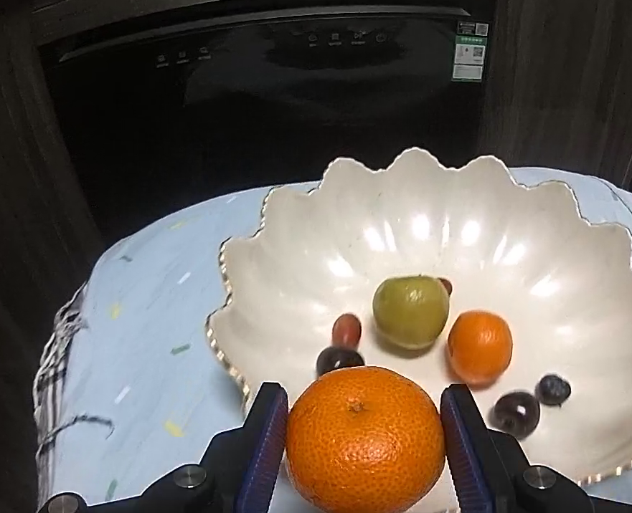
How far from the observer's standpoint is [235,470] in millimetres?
79

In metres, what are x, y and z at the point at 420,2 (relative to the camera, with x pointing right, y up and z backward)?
(0.116, 0.305, -0.452)

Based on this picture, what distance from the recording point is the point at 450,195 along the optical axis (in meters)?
0.33

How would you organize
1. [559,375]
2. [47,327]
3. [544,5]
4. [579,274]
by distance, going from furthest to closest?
1. [47,327]
2. [544,5]
3. [579,274]
4. [559,375]

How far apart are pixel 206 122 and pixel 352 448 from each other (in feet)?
1.71

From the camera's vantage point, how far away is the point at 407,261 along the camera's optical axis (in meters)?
0.33

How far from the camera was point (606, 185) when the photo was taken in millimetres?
389

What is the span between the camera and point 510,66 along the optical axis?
50.6 cm

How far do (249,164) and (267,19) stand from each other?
202 millimetres

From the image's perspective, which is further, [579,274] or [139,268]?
[139,268]

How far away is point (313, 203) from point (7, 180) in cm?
41.8

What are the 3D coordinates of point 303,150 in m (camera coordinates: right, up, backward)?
(-0.018, 0.143, -0.582)

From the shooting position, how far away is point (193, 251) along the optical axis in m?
0.36

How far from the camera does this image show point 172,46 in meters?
0.47

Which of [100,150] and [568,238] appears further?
[100,150]

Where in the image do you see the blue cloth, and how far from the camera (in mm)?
(154, 340), 293 mm

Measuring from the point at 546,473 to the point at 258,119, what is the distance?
21.21 inches

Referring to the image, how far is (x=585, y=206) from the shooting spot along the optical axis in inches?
14.58
